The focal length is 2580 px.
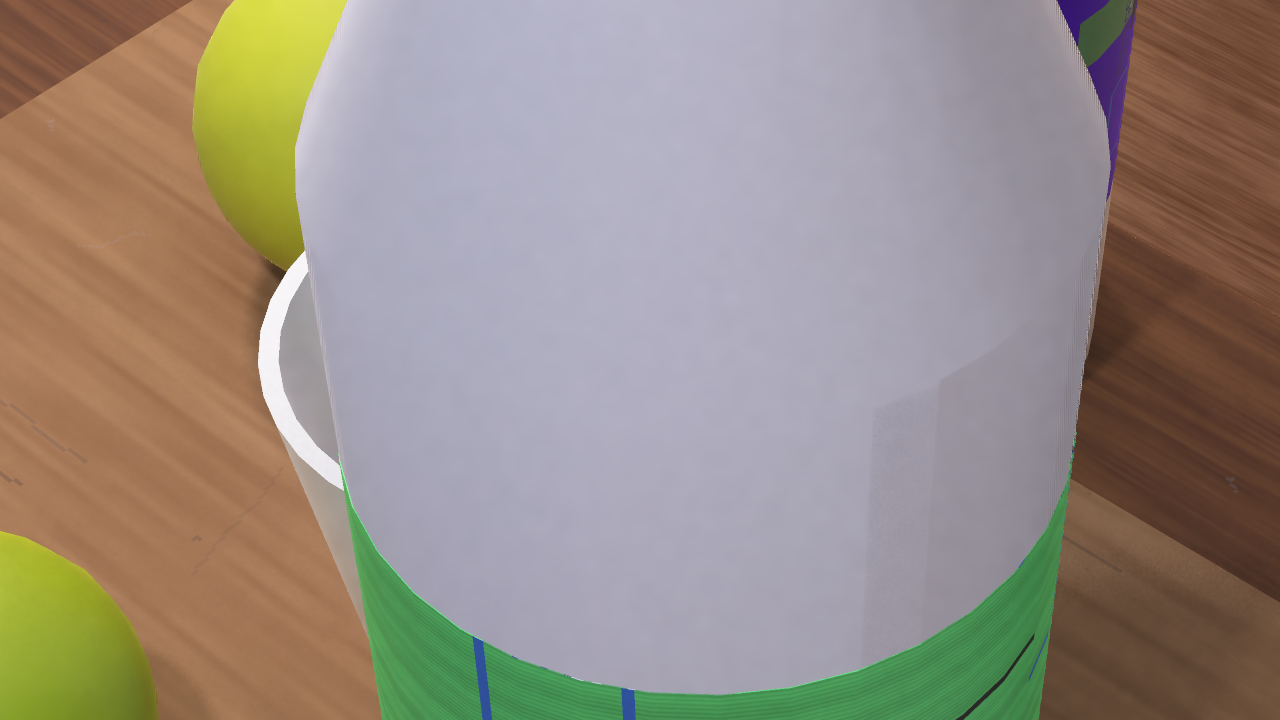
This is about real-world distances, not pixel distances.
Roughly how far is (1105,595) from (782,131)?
25.0cm

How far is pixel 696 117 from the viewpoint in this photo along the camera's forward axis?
0.672 feet

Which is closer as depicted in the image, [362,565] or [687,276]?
[687,276]

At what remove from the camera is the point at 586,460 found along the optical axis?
0.722 feet

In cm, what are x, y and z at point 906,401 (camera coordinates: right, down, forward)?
(2.3, 0.4, 21.8)

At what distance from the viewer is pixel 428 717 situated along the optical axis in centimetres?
26.5

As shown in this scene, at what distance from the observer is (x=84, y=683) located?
374 mm

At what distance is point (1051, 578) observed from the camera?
0.873 ft

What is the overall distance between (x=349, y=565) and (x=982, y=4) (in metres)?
0.193

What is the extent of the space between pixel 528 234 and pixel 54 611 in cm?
18.7

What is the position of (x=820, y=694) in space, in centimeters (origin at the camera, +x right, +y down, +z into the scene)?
(1.7, 3.1, 24.3)

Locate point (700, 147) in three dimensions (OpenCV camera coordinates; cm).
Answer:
(0.5, -1.7, 20.6)

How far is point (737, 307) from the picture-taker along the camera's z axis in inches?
8.31

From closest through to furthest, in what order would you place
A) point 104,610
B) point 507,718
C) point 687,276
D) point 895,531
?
1. point 687,276
2. point 895,531
3. point 507,718
4. point 104,610

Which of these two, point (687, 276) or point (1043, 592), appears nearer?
point (687, 276)

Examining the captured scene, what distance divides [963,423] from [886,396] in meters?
0.012

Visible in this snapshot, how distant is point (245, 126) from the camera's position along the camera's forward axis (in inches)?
18.11

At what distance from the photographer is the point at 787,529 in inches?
8.86

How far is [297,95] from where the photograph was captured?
455 millimetres

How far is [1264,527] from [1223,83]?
415mm

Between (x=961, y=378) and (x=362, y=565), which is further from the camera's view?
(x=362, y=565)

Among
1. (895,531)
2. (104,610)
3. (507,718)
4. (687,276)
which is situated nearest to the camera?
(687,276)

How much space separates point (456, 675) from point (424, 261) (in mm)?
53
